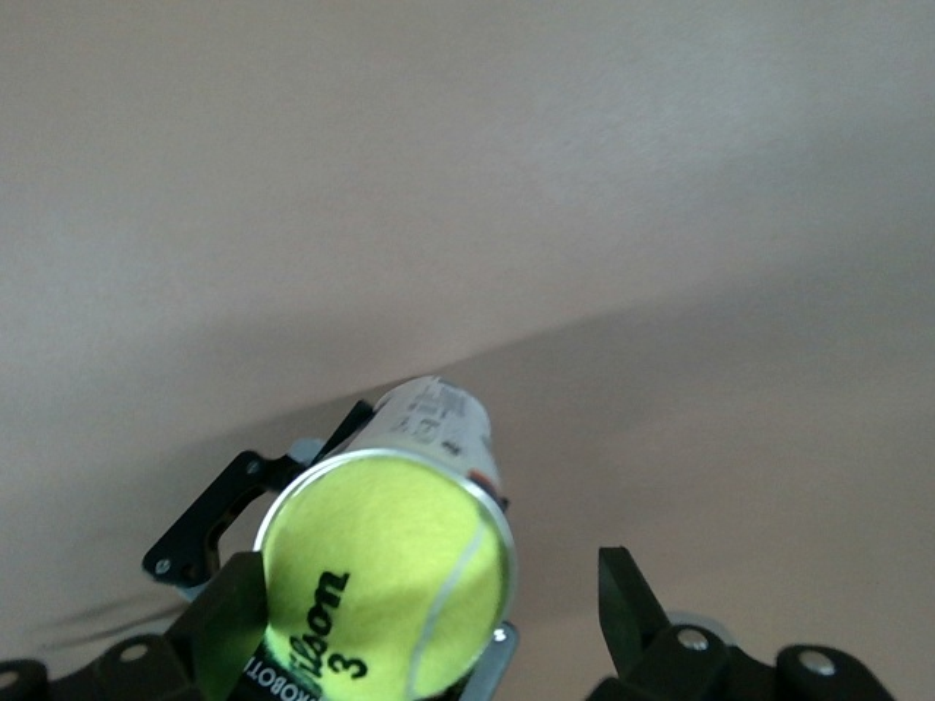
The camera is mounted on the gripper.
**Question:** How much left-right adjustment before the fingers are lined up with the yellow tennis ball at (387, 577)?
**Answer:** left 1.1 cm

